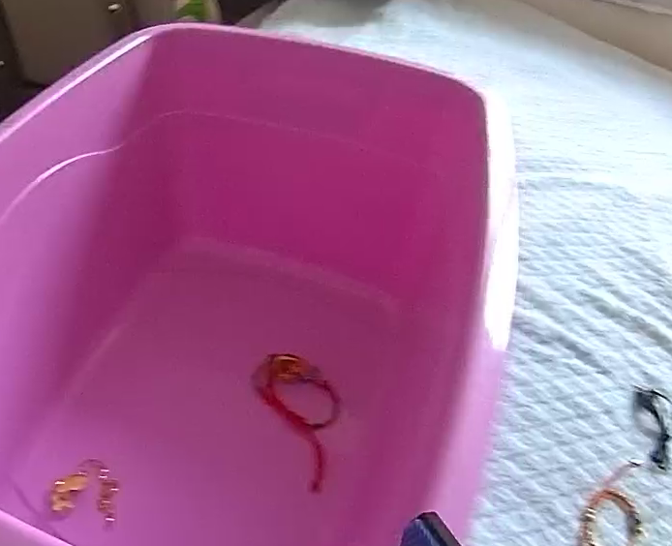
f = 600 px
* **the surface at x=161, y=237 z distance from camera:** 18.0in
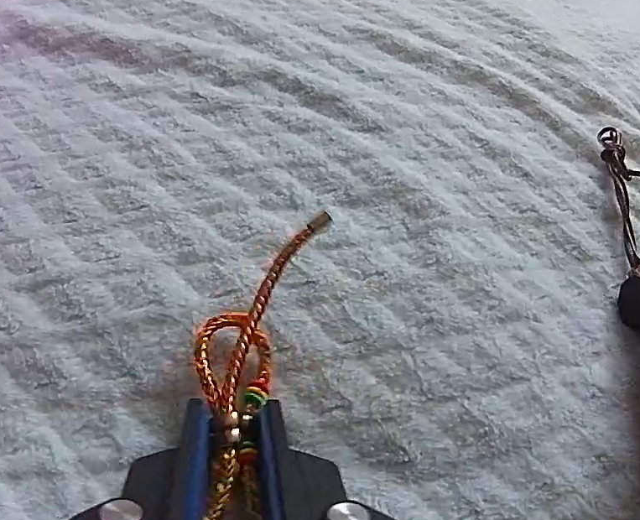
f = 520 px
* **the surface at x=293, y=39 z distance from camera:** 9.4in
